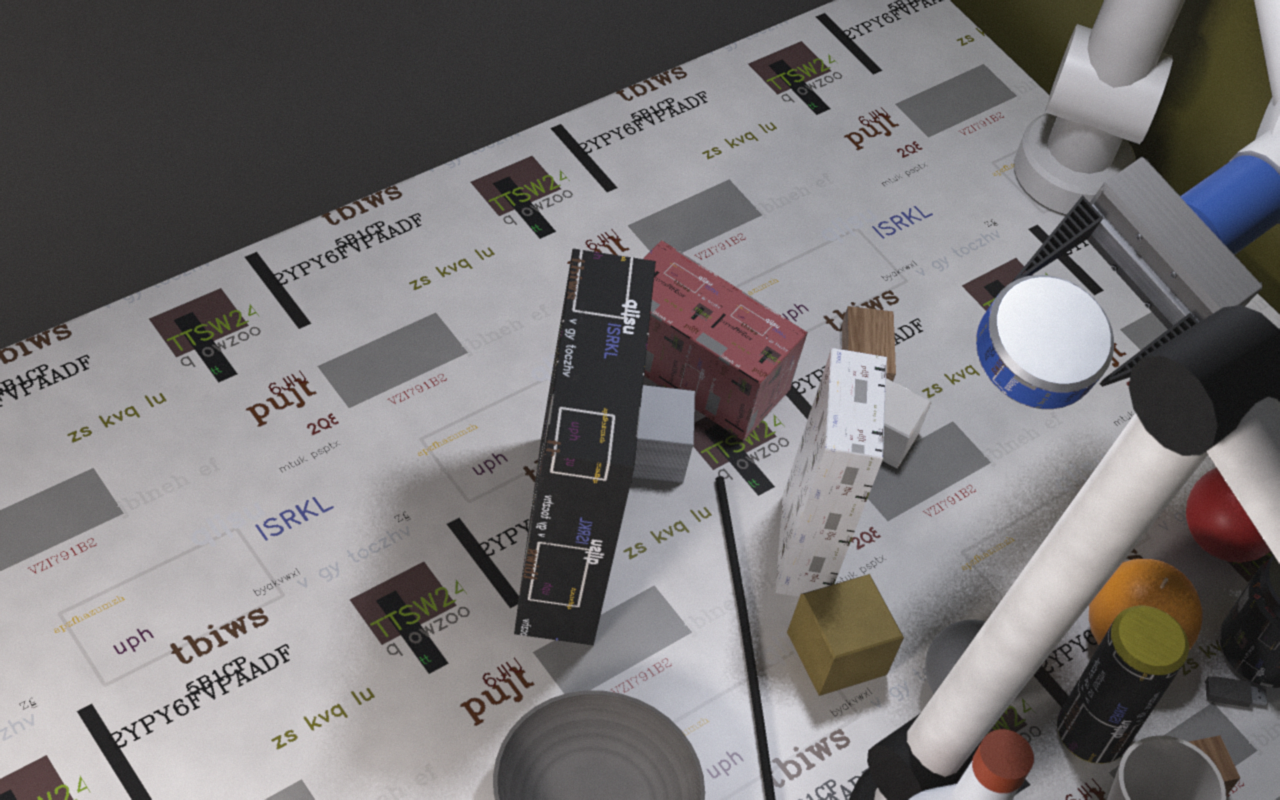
depth of the surface at column 581, row 350

1.39 m.

Please determine how far apart the cube at column 844, row 634 and the box at column 586, row 446 are.

0.26 m.

Let me know whether the cube at column 844, row 634 is farther from the camera than 2 m.

Nope.

How long would a straight line from the surface at column 254, row 246 to the block at column 664, row 434 be?

0.37 m.

how far between the surface at column 47, row 692 and the surface at column 308, row 91

0.48 m.

depth of the box at column 586, row 446

1.35 m.

How far away from the viewer does the surface at column 47, row 692 sit?

1.44 m.

